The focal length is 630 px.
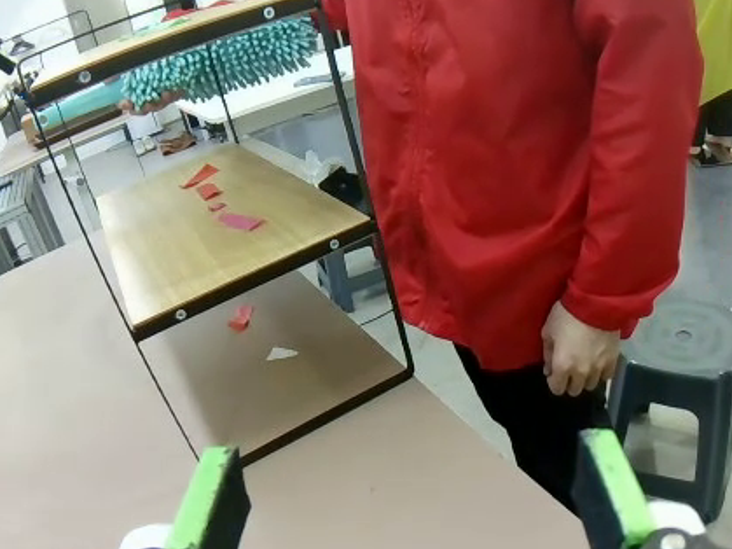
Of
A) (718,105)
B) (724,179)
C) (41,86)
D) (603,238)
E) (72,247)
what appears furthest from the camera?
(718,105)

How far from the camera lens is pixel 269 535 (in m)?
0.441

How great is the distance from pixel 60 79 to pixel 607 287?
45.2 cm

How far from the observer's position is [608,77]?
1.503ft

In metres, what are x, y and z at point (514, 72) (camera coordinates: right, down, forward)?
(0.128, -0.175, 0.515)

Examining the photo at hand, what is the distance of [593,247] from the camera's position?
1.675ft

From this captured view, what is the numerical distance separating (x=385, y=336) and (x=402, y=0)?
1689mm

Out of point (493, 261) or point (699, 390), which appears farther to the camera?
point (699, 390)

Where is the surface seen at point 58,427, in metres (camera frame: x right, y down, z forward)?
(-0.338, 0.167, 0.618)

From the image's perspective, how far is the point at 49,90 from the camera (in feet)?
1.143

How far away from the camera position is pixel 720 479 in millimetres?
1076

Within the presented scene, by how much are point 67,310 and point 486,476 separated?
69.5cm

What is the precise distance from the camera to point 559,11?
0.490 meters

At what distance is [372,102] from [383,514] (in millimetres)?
452

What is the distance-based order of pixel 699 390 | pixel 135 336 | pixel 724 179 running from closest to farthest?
pixel 135 336 → pixel 699 390 → pixel 724 179

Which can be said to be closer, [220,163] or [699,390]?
[220,163]

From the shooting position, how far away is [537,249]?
584mm

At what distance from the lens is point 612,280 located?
509 millimetres

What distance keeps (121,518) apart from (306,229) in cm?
29.5

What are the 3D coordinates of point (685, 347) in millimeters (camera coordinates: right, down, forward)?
(609, 139, 1086)

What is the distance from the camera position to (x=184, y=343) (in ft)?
2.340

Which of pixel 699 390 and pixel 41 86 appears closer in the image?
pixel 41 86

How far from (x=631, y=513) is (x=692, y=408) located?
1.122m
